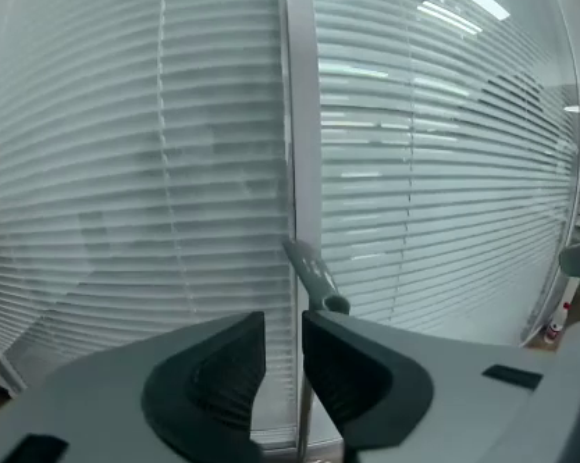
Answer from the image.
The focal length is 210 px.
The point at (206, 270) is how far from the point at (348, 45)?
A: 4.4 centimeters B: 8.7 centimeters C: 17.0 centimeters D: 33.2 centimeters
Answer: D
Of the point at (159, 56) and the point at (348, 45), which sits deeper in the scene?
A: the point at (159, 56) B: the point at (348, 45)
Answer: B
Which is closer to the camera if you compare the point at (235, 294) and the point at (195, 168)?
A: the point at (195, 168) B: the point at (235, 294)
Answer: A
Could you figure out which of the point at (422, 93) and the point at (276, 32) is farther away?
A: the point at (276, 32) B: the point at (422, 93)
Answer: B
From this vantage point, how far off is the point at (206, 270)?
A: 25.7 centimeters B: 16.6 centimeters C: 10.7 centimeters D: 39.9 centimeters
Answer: A
